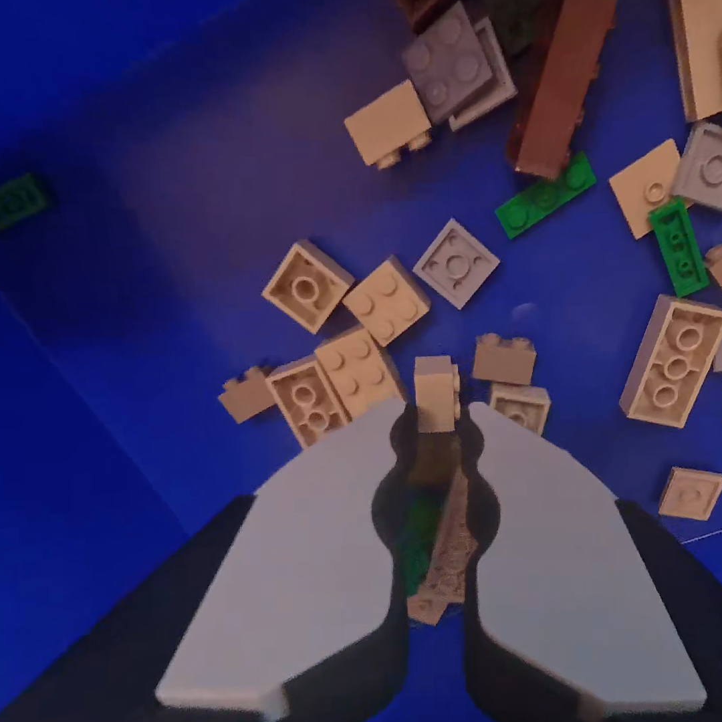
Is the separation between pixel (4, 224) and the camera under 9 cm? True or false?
false
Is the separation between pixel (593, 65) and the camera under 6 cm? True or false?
false
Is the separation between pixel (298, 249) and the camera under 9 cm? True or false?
false
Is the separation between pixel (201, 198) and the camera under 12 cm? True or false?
false
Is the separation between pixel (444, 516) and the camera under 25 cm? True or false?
true
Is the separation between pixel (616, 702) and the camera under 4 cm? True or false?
false
